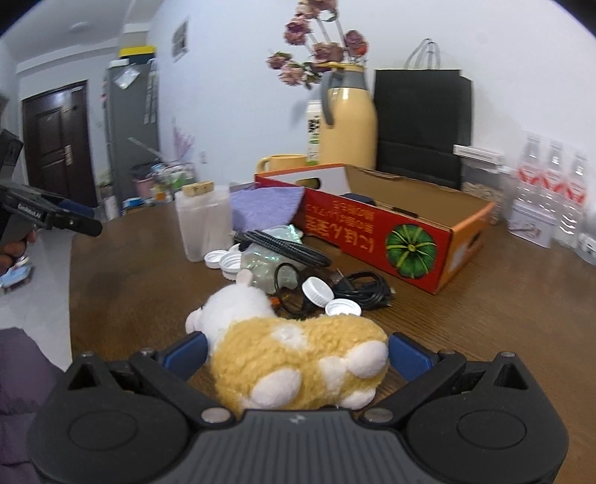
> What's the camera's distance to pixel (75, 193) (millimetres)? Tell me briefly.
2854 mm, roughly.
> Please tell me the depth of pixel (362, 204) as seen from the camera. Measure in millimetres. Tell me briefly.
288 mm.
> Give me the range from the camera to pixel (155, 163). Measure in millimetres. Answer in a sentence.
That's 2325 mm.
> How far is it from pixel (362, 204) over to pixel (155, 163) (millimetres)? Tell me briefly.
Roughly 2694 mm in a straight line.
